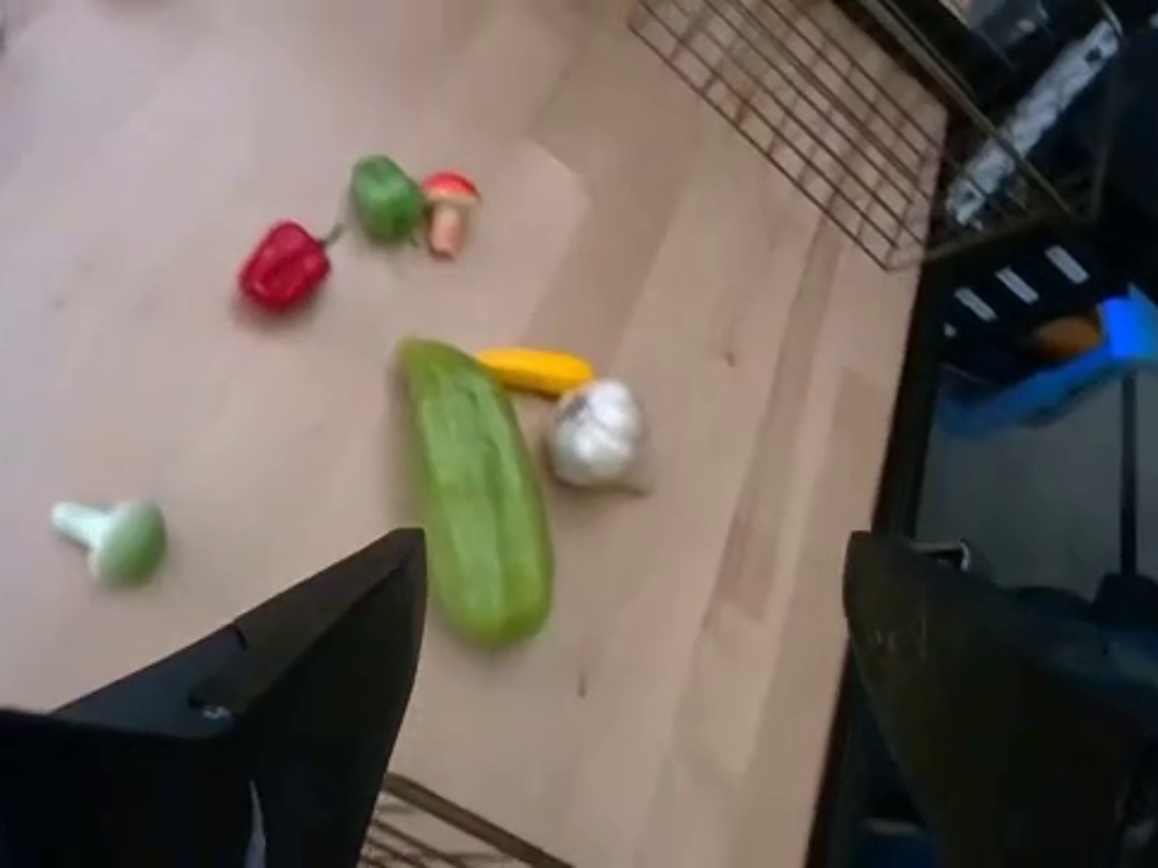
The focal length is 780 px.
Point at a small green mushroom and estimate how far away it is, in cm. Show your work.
Pixel: (121, 531)
Opposite edges: (109, 509), (109, 579)
Size in the image = 579 - 509 = 70 px
Actual size ~ 2.3 cm
Distance from the camera = focal length * actual size / size in the image = 780 * 2.3 / 70 = 25.6 cm
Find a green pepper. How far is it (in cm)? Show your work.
Pixel: (384, 191)
Opposite edges: (365, 157), (405, 237)
Size in the image = sqrt((405 - 365)**2 + (237 - 157)**2) = 89 px
Actual size ~ 3.8 cm
Distance from the camera = focal length * actual size / size in the image = 780 * 3.8 / 89 = 33.3 cm
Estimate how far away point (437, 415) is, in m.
0.30
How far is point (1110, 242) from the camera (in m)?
0.66
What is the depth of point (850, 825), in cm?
38.3
